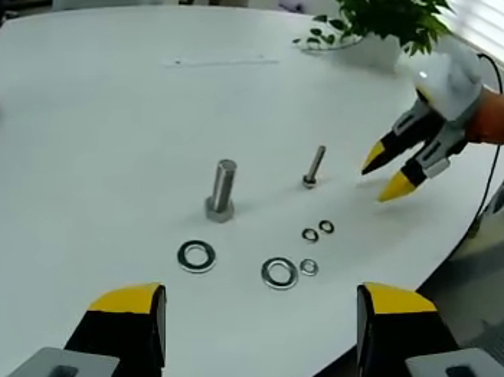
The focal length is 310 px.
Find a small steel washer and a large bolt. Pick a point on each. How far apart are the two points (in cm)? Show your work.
Small steel washer: at (190, 245), depth ~ 28.7 cm
Large bolt: at (219, 209), depth ~ 31.4 cm
Gap across the image ~ 4.2 cm
Depth gap = 31.4 - 28.7 = 2.7 cm
Distance = sqrt(gap across the image**2 + depth gap**2) = sqrt(4.2**2 + 2.7**2) = 5.0 cm
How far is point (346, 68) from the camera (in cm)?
85.9
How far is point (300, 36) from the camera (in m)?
1.03
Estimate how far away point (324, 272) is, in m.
0.29
